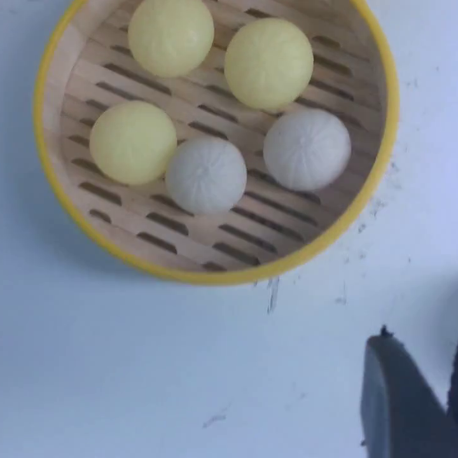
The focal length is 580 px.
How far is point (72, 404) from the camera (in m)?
0.423
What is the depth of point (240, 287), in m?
0.406
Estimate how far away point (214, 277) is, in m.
0.347
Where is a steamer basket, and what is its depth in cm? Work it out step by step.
Location: (238, 247)
Edge pixels: (37, 142), (393, 142)
Span in the image = 393 - 37 = 356 px
Actual span ≈ 21.9 cm
Depth = focal length × actual span / span in the image = 580 × 21.9 / 356 = 35.7 cm
